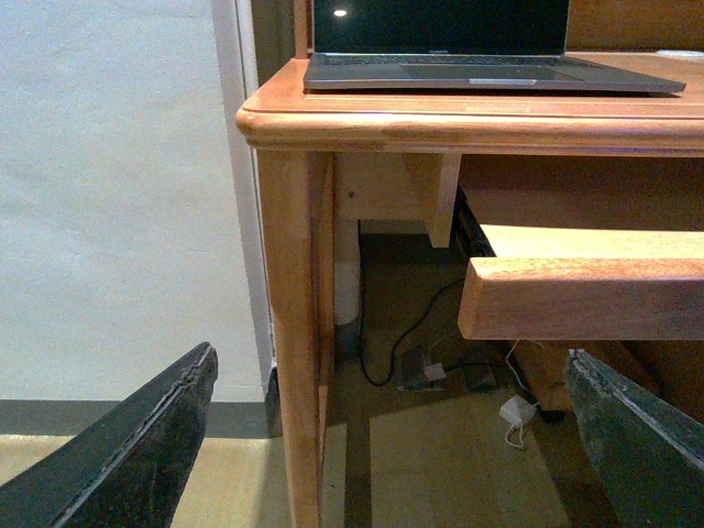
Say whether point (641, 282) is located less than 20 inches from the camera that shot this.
yes
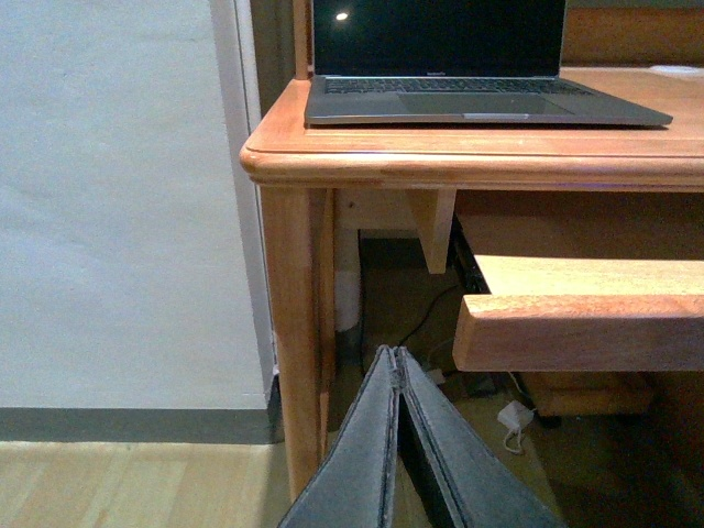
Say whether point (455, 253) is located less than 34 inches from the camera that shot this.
yes
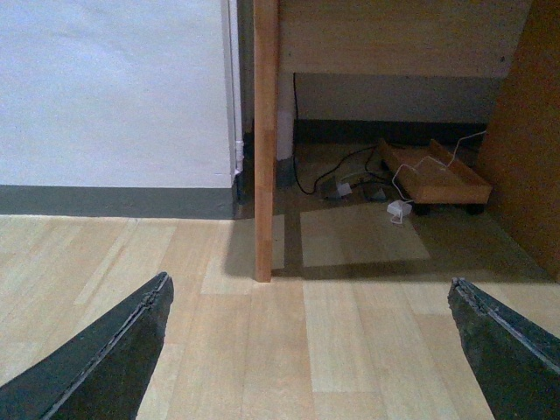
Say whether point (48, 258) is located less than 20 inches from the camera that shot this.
no
